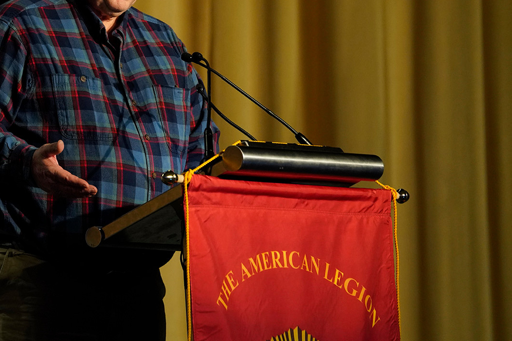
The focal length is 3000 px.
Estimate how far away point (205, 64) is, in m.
6.91
